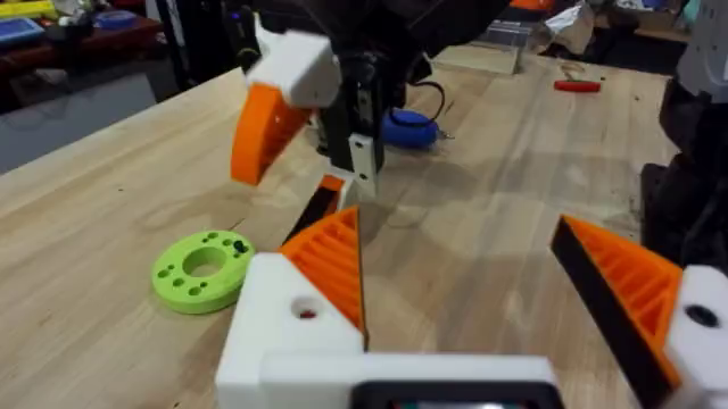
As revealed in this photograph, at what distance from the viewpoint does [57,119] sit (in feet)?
4.425

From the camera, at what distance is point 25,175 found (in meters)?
0.514

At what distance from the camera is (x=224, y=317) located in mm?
348

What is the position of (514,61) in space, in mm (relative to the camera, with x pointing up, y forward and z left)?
(276, 778, -289)

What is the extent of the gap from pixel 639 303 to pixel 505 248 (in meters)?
0.302

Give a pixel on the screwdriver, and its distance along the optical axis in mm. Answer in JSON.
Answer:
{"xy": [406, 128], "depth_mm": 545}

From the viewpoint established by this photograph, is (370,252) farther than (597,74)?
No

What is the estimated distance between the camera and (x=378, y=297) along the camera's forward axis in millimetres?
367

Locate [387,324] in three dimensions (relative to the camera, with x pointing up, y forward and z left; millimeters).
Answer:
(-97, 345, -22)

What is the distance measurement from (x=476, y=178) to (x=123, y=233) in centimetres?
40.4

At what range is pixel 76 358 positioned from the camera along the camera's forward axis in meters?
0.318

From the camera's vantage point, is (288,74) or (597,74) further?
(597,74)

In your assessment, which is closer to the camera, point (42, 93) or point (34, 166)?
point (34, 166)

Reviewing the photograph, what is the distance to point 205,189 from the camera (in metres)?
0.493

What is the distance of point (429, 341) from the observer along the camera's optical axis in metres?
0.332

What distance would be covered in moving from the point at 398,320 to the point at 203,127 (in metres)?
0.434

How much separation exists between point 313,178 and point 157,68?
2719 mm

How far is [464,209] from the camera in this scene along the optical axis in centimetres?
46.7
